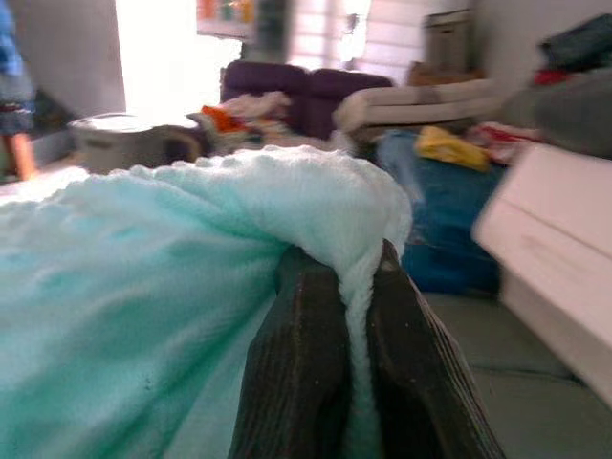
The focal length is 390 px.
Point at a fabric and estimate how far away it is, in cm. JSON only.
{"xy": [436, 143], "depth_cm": 100.8}
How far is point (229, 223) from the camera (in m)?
0.103
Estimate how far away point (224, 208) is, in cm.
10.5
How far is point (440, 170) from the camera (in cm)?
95.9
